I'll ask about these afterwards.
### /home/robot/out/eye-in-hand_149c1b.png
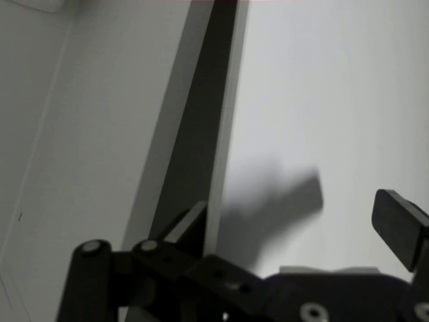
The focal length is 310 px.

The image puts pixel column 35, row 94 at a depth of 39cm.
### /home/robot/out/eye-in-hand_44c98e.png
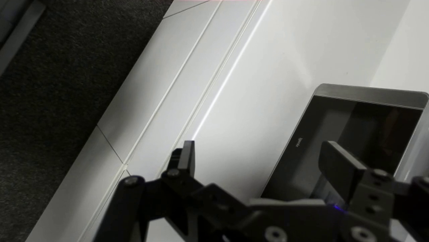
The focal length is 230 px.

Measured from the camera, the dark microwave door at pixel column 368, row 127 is 51cm away.
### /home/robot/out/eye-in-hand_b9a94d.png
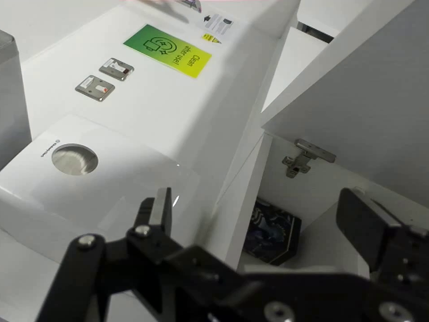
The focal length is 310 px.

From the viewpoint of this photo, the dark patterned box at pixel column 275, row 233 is 65cm away.
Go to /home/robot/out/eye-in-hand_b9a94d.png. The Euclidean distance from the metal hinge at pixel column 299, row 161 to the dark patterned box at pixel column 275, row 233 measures 17cm.
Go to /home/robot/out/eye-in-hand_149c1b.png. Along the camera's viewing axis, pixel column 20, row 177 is 39cm out.
